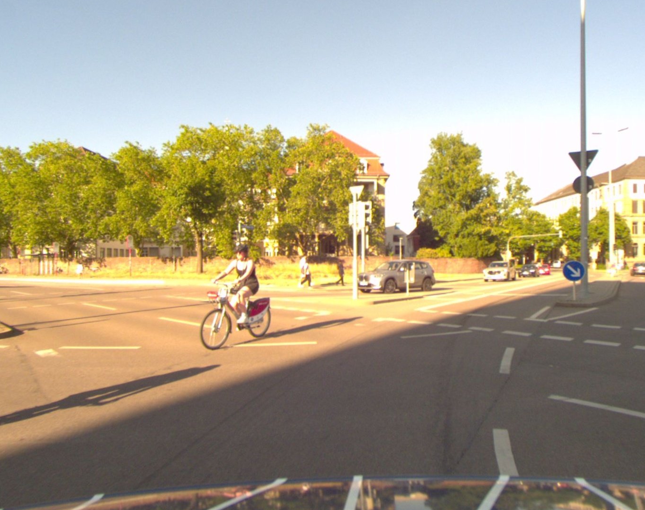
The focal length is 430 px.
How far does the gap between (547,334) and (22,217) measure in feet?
228

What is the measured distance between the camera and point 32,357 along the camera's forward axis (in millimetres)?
7930

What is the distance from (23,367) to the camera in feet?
23.7

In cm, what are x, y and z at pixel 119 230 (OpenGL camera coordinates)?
(-2361, 294, -5348)

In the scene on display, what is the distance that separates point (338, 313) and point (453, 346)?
16.5 ft

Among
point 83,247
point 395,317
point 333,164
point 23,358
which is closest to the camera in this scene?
point 23,358

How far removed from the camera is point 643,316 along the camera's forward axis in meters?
10.7

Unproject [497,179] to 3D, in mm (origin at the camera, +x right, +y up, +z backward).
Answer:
(28037, 11925, -66681)

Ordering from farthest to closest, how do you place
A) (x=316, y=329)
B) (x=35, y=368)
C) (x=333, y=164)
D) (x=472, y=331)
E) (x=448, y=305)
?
1. (x=333, y=164)
2. (x=448, y=305)
3. (x=316, y=329)
4. (x=472, y=331)
5. (x=35, y=368)

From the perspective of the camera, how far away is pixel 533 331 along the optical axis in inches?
341

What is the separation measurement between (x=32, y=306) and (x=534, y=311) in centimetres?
1718

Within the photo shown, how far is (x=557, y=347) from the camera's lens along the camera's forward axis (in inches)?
283

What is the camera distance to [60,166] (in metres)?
60.8

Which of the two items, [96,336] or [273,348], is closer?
[273,348]

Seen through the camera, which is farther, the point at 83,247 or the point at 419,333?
the point at 83,247

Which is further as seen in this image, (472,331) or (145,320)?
(145,320)

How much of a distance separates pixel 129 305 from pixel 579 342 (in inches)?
569

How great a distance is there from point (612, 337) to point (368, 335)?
185 inches

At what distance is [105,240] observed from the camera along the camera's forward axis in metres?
79.7

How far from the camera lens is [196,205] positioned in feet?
135

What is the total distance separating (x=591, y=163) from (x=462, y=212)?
5768 centimetres

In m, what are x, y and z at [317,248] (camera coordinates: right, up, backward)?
(-0.38, 0.99, -65.88)

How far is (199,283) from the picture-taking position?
27.6 m
